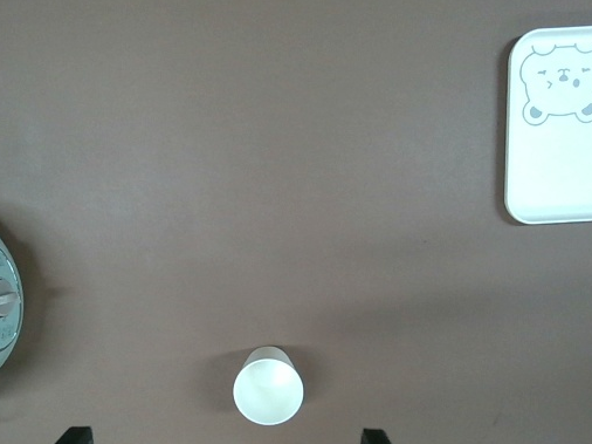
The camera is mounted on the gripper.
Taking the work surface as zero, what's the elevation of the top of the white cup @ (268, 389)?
roughly 3.4 inches

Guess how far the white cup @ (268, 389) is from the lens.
roughly 19.5 inches

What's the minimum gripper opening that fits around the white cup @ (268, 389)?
roughly 2.9 inches

